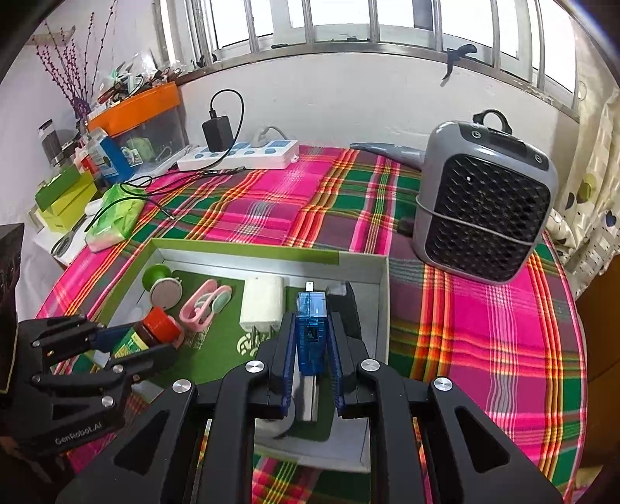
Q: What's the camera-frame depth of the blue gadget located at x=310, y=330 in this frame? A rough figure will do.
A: 0.12 m
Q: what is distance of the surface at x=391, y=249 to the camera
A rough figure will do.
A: 0.22 m
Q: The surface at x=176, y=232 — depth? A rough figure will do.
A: 0.27 m
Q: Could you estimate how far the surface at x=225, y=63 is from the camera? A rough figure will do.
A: 0.41 m
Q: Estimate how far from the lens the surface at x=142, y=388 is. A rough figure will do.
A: 0.14 m
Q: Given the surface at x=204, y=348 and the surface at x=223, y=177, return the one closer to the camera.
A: the surface at x=204, y=348
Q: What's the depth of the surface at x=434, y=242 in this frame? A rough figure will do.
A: 0.17 m
